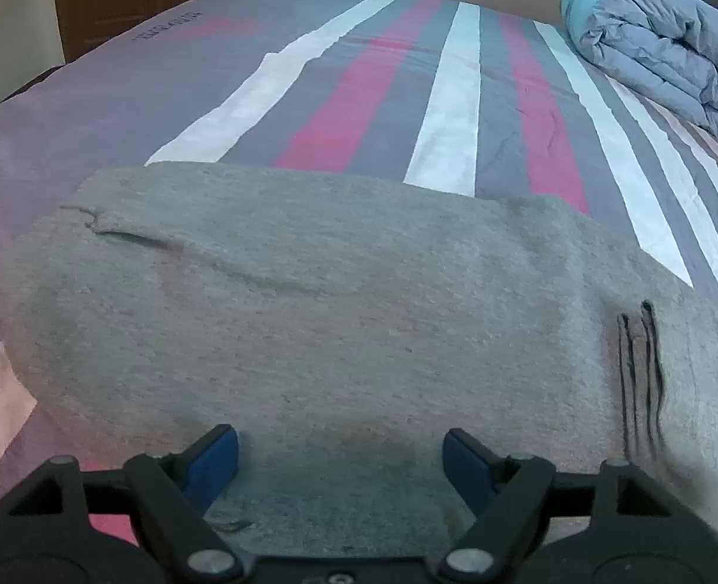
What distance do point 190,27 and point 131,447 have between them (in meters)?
0.68

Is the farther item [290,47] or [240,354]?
[290,47]

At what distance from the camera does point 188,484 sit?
9.9cm

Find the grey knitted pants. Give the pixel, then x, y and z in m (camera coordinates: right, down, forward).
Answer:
(353, 308), at (-0.002, 0.008, 0.210)

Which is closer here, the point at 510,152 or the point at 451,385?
the point at 451,385

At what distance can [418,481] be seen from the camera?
0.16 metres

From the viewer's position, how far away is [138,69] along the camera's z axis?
0.44 meters

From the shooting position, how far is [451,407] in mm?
185

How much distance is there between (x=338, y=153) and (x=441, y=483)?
0.842ft

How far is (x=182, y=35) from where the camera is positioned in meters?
0.55

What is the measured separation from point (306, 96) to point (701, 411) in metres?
0.42

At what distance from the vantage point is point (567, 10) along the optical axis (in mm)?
854

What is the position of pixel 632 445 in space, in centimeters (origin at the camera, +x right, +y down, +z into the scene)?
(13.8, 7.3, 17.9)

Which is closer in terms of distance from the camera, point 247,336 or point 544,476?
point 544,476

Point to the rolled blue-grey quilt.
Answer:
[694, 72]

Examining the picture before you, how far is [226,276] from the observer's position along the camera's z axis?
0.694 ft

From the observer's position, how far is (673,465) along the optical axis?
0.17m

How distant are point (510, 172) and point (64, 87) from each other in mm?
518

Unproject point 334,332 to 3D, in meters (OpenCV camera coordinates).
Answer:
(-0.011, 0.019, 0.200)
